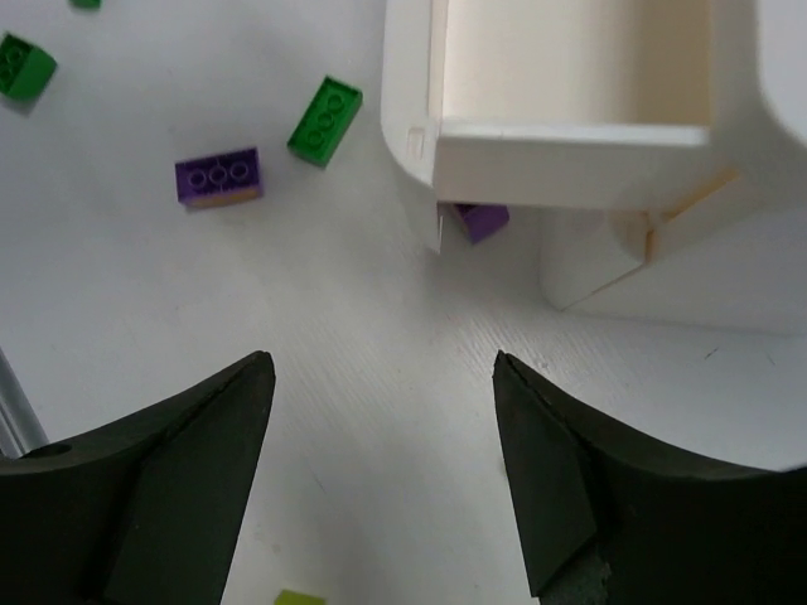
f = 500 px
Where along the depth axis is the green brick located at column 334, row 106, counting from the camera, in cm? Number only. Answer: 37.8
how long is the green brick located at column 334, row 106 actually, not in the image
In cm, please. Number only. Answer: 6.8
